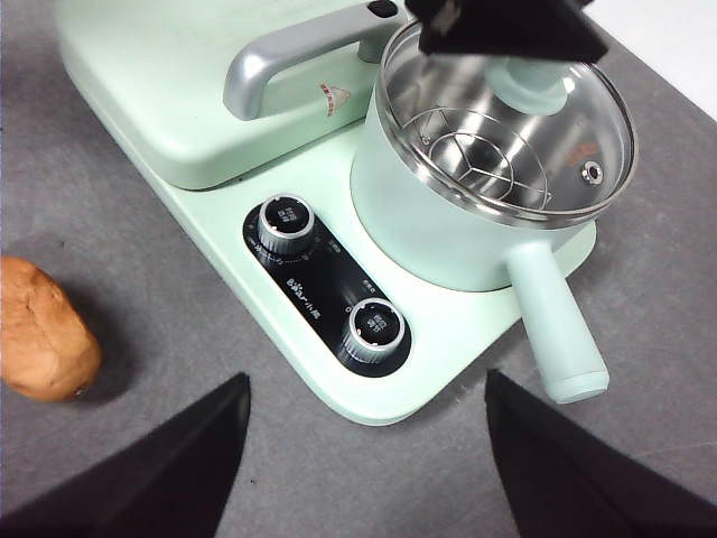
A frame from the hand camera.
Prompt: In order to align with the knob at 285,213, should the arm translate left or right? Format: JSON
Response: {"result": "left"}

Prompt: Is the potato less than 0.4 m from the gripper's fingertips? Format: JSON
Response: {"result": true}

Prompt: how much do we translate the arm in the plane at right angles to the fingers to target the pot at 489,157
I need it in m. Format: JSON Use signs: + is left and down.
Response: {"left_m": -0.084, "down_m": -0.016}

